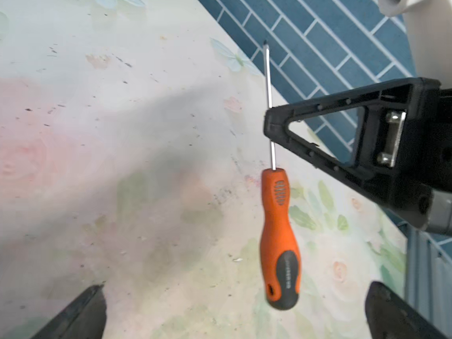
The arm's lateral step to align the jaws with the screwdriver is 0.027 metres right.
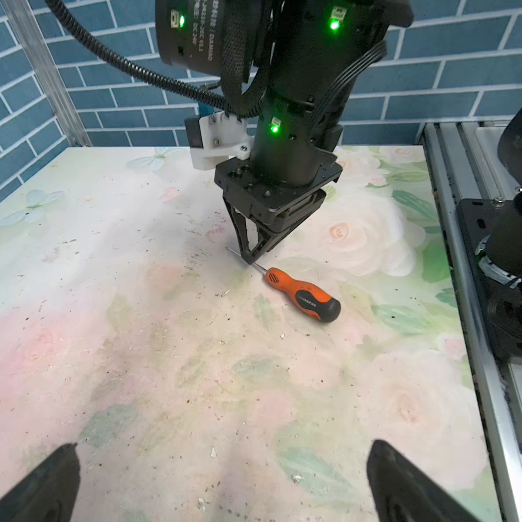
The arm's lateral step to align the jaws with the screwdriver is 0.089 metres right.
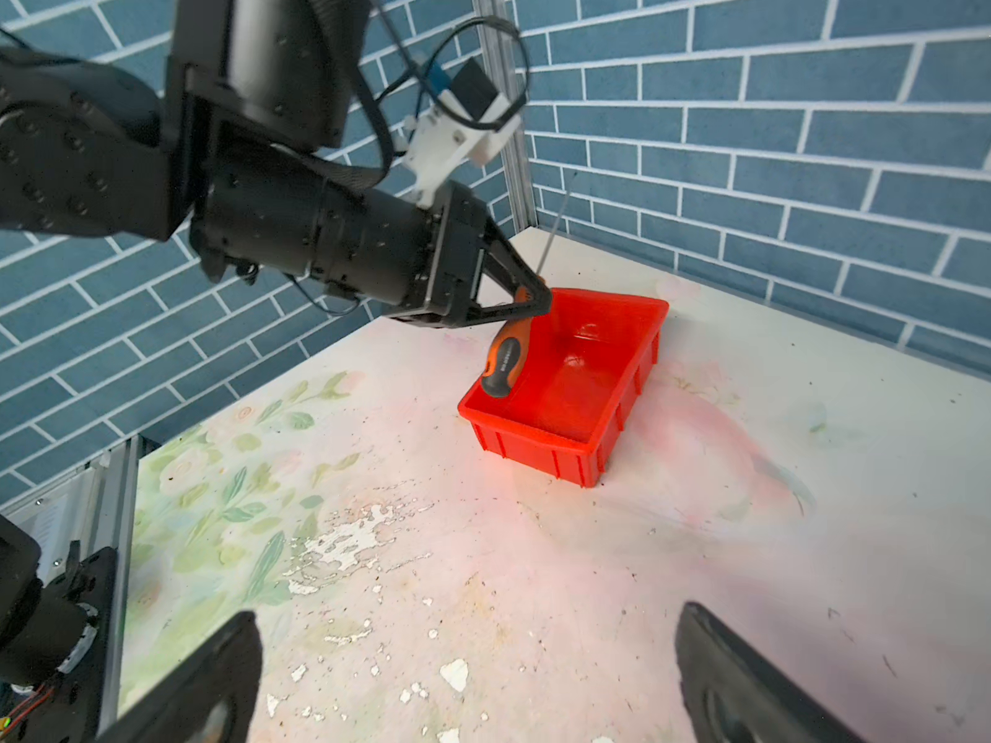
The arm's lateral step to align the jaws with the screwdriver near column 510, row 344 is 0.039 metres right.
